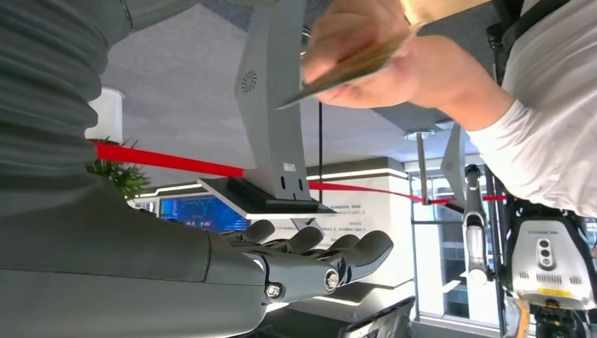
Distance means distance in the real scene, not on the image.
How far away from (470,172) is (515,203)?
265 mm

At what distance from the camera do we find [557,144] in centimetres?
52.1

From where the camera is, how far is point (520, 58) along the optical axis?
616 millimetres

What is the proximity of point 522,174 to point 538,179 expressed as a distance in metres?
0.027

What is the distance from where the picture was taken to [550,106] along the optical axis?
0.523 m

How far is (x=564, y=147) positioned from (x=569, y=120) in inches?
1.84

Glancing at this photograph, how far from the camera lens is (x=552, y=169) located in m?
0.533

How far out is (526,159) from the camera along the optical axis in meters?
0.541

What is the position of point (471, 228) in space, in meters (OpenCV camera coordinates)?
(0.918, 0.295, 1.596)

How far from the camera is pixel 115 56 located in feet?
6.722

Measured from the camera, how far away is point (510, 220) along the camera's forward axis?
4.946ft

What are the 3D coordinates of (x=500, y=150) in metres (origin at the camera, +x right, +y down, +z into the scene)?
(0.371, -0.041, 0.551)

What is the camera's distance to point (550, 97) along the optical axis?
0.528 meters

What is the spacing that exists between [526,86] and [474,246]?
1.233 m

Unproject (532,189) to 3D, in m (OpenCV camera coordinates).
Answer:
(0.443, 0.032, 0.567)

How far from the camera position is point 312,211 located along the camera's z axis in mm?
1154
